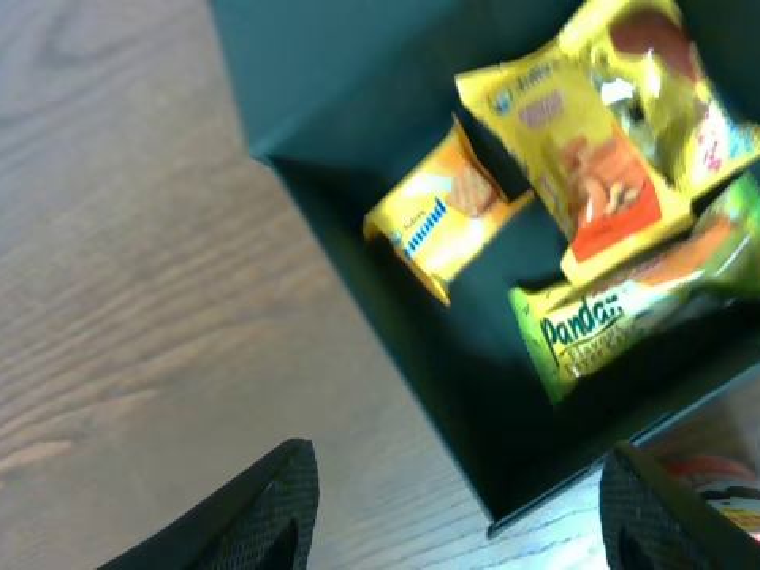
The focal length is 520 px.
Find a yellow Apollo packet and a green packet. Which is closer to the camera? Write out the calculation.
Yellow Apollo packet: pixel (445, 211), depth ≈ 25.1 cm
Green packet: pixel (738, 260), depth ≈ 22.3 cm
Depths: 22.3 < 25.1
Closer: green packet
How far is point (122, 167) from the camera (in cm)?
33.4
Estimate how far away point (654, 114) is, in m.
0.231
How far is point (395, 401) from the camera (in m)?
0.282
